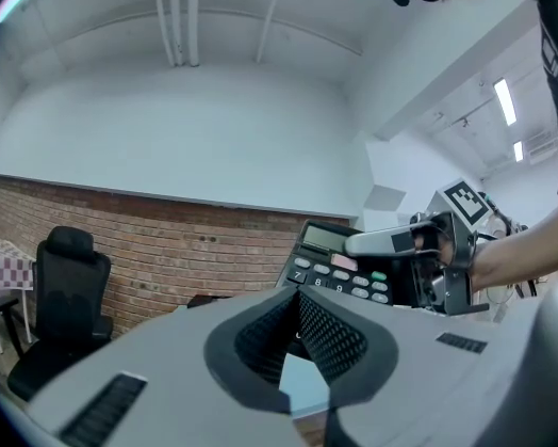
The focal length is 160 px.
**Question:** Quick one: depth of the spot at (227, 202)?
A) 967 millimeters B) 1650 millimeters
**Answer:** A

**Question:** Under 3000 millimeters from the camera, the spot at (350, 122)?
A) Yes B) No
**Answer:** A

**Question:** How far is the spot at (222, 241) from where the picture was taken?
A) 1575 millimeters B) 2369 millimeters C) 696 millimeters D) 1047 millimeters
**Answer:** D

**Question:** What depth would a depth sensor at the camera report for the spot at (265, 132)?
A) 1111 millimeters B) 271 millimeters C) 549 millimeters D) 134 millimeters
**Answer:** A

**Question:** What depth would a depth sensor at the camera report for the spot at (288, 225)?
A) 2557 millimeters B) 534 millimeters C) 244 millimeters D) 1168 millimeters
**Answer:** D

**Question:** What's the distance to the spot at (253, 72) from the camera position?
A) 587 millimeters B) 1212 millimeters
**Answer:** B

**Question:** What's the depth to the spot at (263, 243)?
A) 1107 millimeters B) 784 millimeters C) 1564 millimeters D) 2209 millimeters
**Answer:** A

